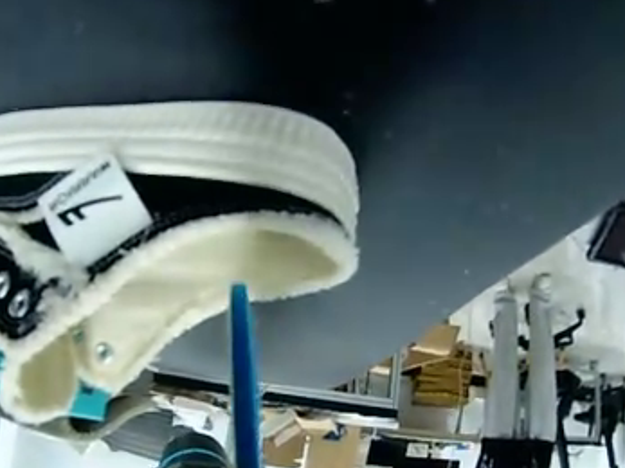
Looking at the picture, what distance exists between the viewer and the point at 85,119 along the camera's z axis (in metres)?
0.133

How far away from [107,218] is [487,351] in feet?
10.788

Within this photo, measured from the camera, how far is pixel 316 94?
133mm

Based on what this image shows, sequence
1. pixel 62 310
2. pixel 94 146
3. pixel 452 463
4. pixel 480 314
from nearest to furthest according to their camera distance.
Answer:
pixel 62 310 < pixel 94 146 < pixel 480 314 < pixel 452 463

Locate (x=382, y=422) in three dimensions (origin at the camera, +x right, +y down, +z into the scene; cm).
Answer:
(30.5, 72.7, 135.9)

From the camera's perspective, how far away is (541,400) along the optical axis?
1.322 m

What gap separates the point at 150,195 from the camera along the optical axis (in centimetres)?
12.3

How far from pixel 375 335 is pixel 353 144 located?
258 mm

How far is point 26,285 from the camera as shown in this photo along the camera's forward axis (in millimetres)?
109

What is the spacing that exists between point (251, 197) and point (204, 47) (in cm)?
5.6

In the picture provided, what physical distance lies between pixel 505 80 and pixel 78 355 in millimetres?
224

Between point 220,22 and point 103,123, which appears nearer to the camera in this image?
point 220,22

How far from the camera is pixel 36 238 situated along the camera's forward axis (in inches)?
4.72

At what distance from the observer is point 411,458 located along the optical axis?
2.739 m

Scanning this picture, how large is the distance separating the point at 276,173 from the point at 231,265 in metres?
0.066

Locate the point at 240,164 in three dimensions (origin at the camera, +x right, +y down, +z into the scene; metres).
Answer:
(-0.024, -0.024, 0.128)

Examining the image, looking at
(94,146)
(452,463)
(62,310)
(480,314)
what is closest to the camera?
(62,310)

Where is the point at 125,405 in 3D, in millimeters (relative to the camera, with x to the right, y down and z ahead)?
(-1100, 981, 1853)

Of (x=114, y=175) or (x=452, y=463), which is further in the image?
(x=452, y=463)

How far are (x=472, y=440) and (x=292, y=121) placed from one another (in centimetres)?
315.1

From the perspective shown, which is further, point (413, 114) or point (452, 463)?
point (452, 463)

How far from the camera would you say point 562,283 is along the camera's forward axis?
5.444ft

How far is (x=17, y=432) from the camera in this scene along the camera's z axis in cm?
251.5
